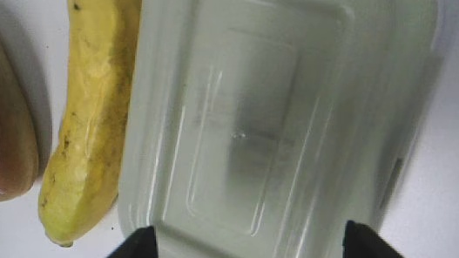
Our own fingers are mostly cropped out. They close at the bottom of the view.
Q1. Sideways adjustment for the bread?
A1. 13.6 cm to the left

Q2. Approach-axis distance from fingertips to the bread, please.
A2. 13.3 cm

